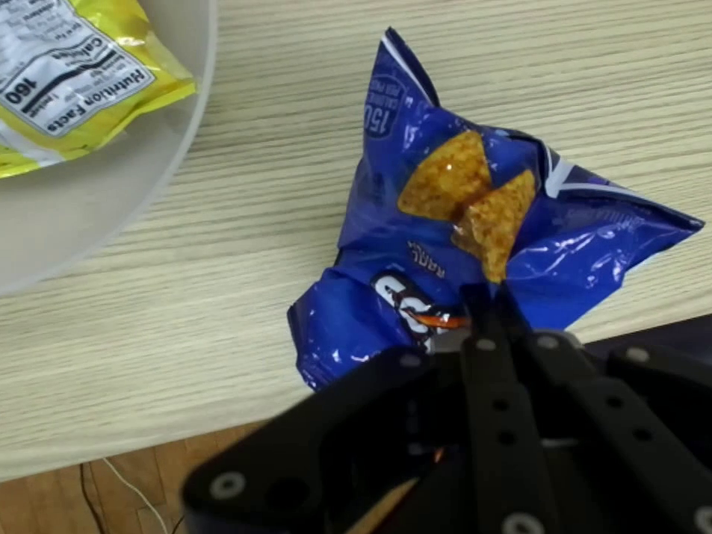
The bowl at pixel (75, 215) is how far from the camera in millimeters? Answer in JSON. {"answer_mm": 232}
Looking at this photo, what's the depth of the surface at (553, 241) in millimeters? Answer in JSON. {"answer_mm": 151}
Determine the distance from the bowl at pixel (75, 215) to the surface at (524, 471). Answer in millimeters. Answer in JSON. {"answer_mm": 213}
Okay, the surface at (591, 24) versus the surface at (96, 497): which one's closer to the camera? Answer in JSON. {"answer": "surface at (591, 24)"}
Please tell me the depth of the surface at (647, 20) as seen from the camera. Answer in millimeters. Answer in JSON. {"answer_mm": 296}
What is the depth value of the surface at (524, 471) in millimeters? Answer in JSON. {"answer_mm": 79}
